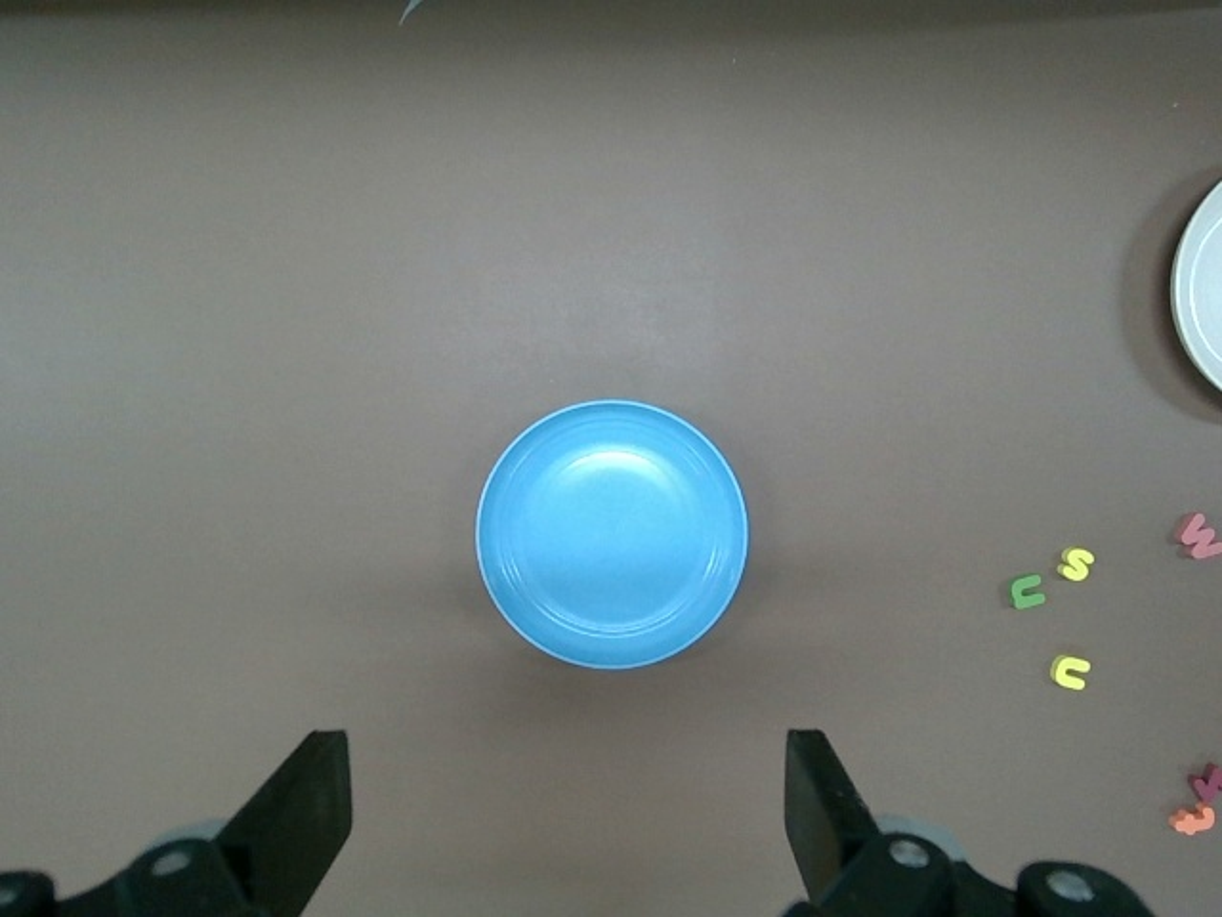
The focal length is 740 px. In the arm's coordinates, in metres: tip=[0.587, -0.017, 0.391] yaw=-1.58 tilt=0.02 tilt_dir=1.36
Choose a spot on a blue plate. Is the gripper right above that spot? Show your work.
Blue plate: at (613, 511)
Where the gripper would land: (612, 505)
Gap right in the image ≈ 0.001 m
Gap up in the image ≈ -0.004 m
Image right, in the arm's axes = (cos(yaw), sin(yaw)) = (cos(-1.58), sin(-1.58)) = (-0.009, -1.000)
Image up, in the arm's axes = (-sin(yaw), cos(yaw)) = (1.000, -0.009)
Move = gap right * image right + gap up * image up = 0.001 * (-0.009, -1.000) + (-0.004) * (1.000, -0.009) = (-0.004, -0.001) m
Target = tip + move = (0.587, -0.017) + (-0.004, -0.001) = (0.583, -0.018) m
Distance to move = sqrt((-0.004)^2 + (-0.001)^2) = 0.004 m
Lined up (within 0.02 m)? 0.004 < 0.02, so yes
